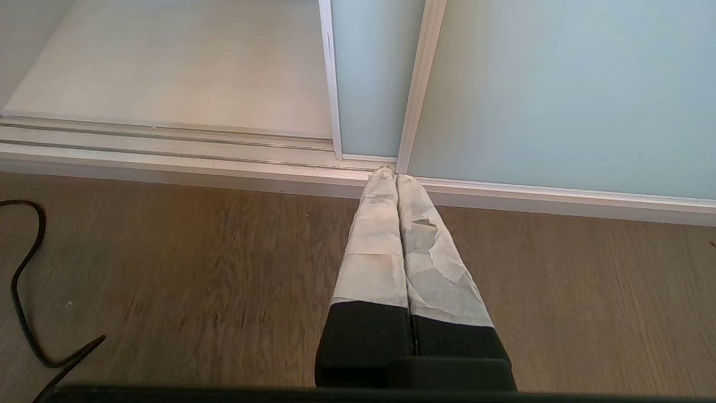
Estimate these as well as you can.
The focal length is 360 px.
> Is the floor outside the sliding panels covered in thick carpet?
No, it has a brown wood-look surface rather than carpet.
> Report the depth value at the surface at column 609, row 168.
around 0.637 m
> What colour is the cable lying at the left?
Black
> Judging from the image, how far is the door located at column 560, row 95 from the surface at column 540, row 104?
around 0.027 m
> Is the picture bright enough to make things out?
Yes, it's well lit
